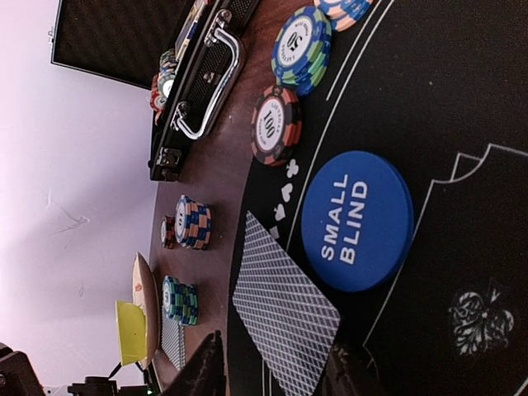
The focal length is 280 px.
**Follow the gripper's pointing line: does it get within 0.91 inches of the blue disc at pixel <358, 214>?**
No

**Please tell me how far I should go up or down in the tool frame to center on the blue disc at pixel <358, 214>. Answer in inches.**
1.8 up

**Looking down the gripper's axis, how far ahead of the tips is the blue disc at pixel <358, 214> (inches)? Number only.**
0.6

